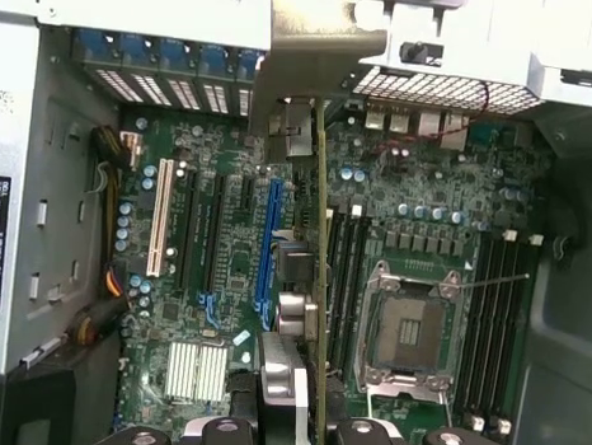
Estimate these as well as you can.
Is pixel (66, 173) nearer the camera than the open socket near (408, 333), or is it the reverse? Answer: Pixel (66, 173)
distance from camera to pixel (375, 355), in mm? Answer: 384 mm
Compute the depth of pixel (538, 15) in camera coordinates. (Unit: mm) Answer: 415 mm
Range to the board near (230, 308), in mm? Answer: 374 mm
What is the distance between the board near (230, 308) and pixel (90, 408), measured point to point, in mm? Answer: 122 mm
